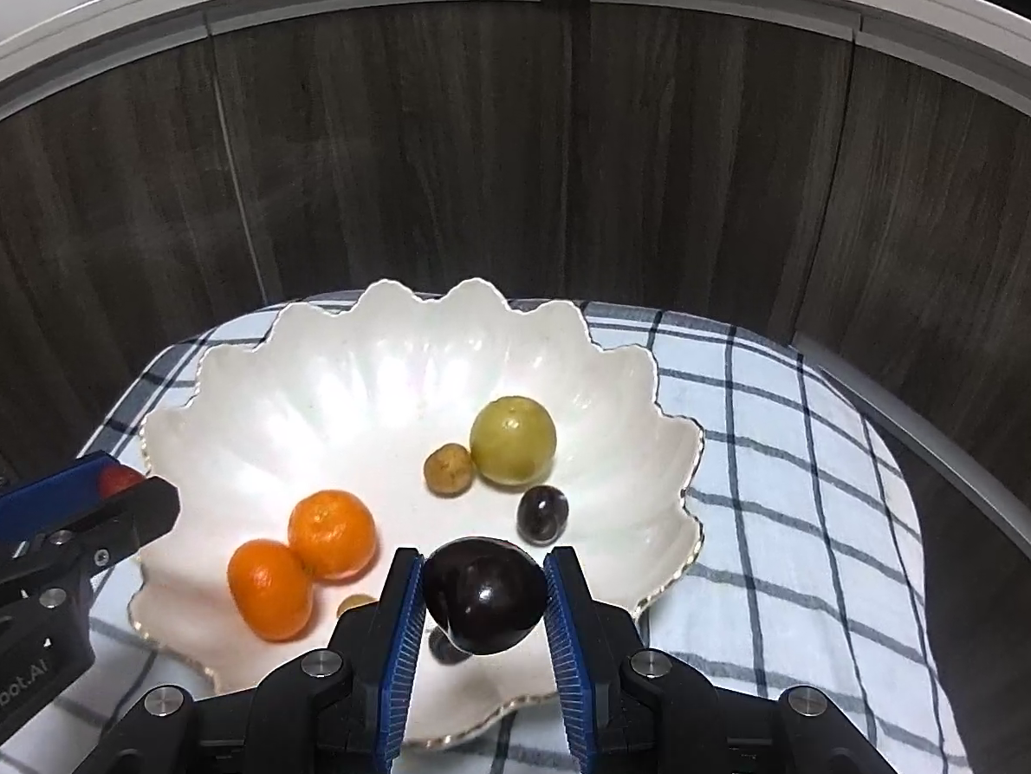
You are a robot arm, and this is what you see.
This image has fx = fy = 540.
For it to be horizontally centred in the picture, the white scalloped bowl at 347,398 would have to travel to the right.
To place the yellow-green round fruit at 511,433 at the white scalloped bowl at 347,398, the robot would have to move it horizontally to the left in the image.
